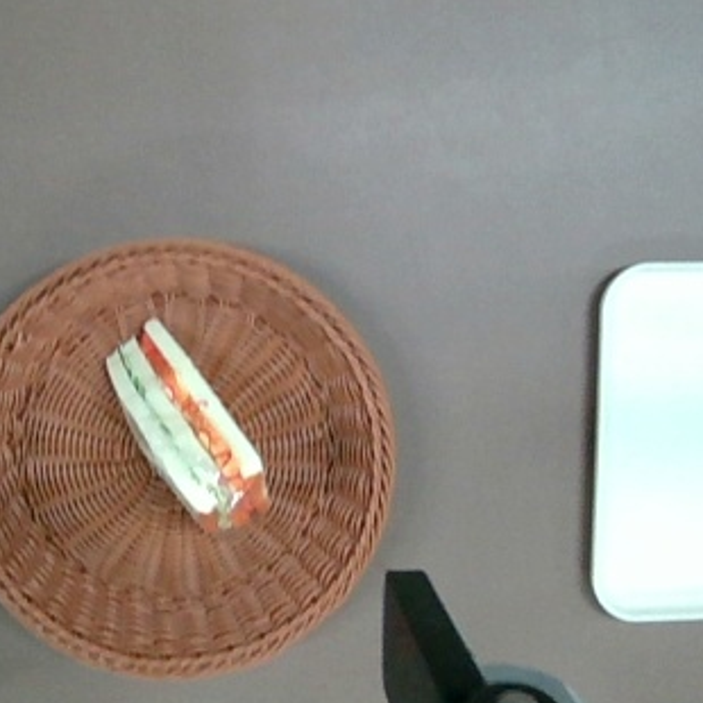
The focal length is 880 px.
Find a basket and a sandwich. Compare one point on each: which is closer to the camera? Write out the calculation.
Basket: at (35, 515), depth ≈ 61.3 cm
Sandwich: at (184, 425), depth ≈ 53.6 cm
Compare the depths: 53.6 < 61.3
Closer to the camera: sandwich
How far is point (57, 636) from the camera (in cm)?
57.9
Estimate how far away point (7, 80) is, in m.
0.60
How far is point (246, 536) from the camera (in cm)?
62.2
